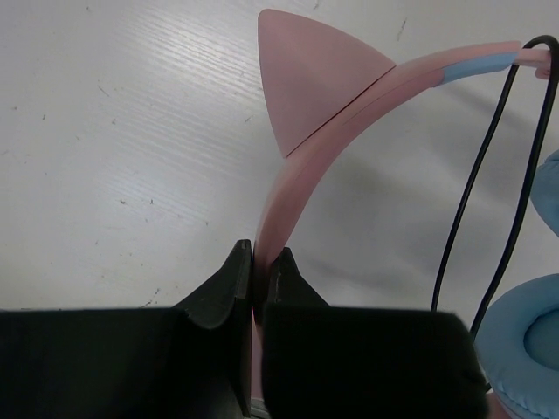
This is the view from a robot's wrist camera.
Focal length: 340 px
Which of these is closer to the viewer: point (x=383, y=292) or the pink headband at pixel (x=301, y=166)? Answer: Looks like the pink headband at pixel (x=301, y=166).
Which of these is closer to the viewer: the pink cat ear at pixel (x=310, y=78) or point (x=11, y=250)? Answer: Looks like the pink cat ear at pixel (x=310, y=78).
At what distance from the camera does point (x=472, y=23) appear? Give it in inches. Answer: The camera is 9.9 inches from point (x=472, y=23).
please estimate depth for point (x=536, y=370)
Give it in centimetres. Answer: Its depth is about 14.3 centimetres.
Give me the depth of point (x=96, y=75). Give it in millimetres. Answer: Somewhere near 265 millimetres.
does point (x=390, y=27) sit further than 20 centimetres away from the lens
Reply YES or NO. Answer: YES
